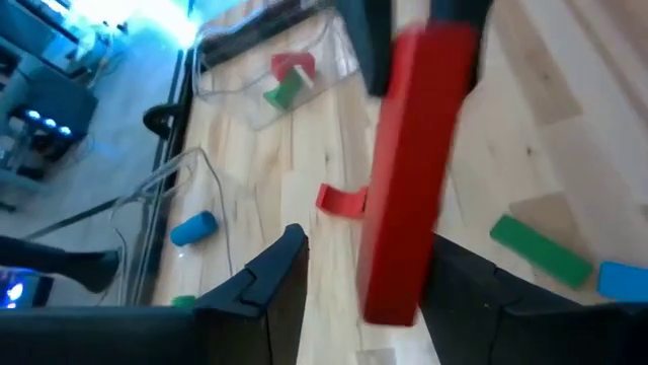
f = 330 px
If this scene were split into depth-ordered layers for compositing, would the layer for the long red block at x=435, y=49 sit above the layer for the blue cylinder at x=198, y=227?
A: no
B: yes
B
If the blue cylinder at x=198, y=227 shifted slightly right in the frame, would the horizontal distance between the blue cylinder at x=198, y=227 and the long red block at x=435, y=49 shrink?
A: yes
B: no
A
With scissors working up from the picture's bottom, which of the long red block at x=435, y=49 or the blue cylinder at x=198, y=227 do they reach first?
A: the blue cylinder
B: the long red block
A
In a depth image where larger numbers mean farther from the camera, which would have the larger value, the long red block at x=435, y=49 or the blue cylinder at x=198, y=227?
A: the long red block
B: the blue cylinder
B
If this image were rotated 180 degrees, on which side of the long red block at x=435, y=49 would the blue cylinder at x=198, y=227 be, right or left?
A: left
B: right
B
